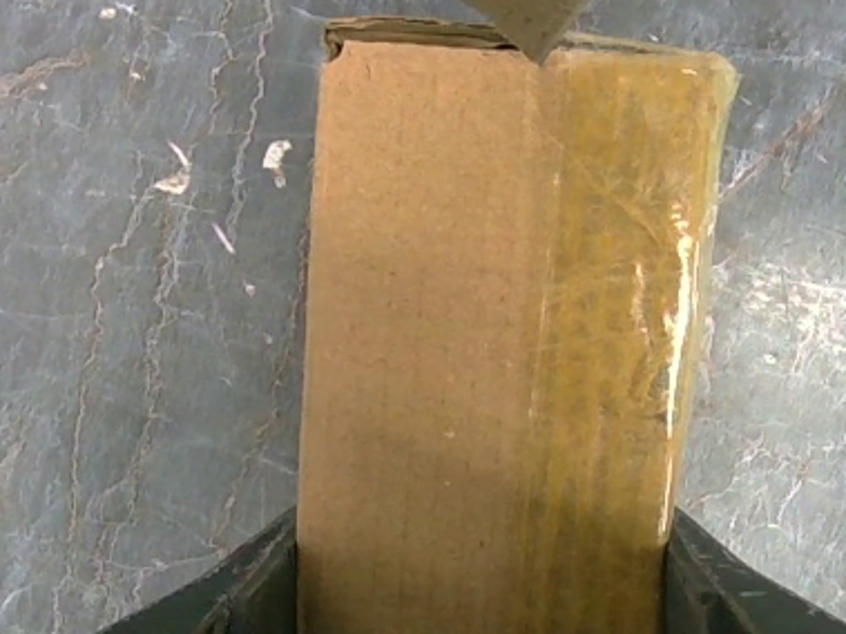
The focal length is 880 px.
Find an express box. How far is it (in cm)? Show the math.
Pixel: (478, 320)
Edge pixels: (300, 478), (672, 504)
Size in pixels = √((672 − 300)² + (504 − 478)²) = 373 px
Actual size ≈ 5.1 cm
Depth = focal length × actual size / size in pixels = 880 × 5.1 / 373 = 12.0 cm
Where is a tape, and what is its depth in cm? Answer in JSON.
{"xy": [621, 409], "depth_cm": 11.6}
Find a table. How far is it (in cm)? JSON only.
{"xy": [12, 277], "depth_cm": 21.0}
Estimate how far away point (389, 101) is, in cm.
11.5
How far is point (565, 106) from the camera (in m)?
0.113
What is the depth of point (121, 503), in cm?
21.4
